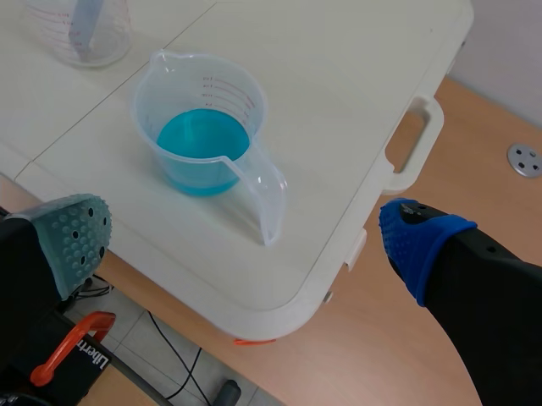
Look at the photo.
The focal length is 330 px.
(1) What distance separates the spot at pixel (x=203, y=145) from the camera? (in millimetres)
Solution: Close to 295 mm.
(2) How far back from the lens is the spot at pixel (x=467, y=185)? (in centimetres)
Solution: Roughly 63 cm from the viewpoint.
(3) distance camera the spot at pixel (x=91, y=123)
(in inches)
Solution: Depth: 12 in.
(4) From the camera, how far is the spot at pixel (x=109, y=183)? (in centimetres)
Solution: I'd estimate 29 cm.
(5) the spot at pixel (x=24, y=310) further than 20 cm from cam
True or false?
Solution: false
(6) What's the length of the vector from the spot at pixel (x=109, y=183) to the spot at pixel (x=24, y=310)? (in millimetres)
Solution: About 226 mm apart.
